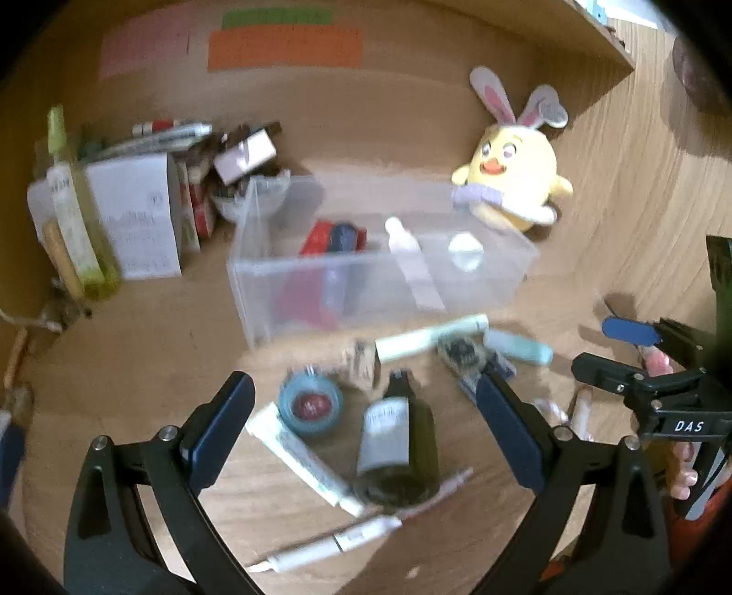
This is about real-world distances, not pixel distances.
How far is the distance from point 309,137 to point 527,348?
1.238 ft

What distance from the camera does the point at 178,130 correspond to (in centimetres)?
21.5

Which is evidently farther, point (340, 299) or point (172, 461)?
point (340, 299)

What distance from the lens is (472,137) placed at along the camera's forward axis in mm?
414

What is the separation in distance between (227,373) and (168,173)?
187 mm

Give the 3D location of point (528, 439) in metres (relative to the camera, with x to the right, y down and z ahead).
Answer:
(0.047, 0.041, 0.064)

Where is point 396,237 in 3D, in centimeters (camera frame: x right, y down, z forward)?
(3.5, -6.9, 32.0)

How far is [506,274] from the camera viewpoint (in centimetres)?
23.4

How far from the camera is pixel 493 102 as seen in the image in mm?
340

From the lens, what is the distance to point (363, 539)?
0.107 meters

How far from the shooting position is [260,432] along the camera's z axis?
5.91 inches

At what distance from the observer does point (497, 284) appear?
0.793 feet

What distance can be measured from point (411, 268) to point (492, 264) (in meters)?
0.076

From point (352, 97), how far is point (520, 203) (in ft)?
0.908

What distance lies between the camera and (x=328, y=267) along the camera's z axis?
0.176 meters

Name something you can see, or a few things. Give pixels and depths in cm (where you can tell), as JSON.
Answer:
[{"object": "white bottle", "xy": [403, 238], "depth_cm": 31.4}, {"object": "dark green bottle", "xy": [398, 440], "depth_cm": 11.9}, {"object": "pale green tube", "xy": [430, 339], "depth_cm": 21.7}, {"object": "blue round container", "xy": [311, 405], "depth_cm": 16.9}, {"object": "white tube", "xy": [302, 458], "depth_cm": 13.8}, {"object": "clear plastic bin", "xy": [380, 275]}]

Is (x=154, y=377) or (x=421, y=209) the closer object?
(x=154, y=377)

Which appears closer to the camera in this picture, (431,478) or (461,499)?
(431,478)
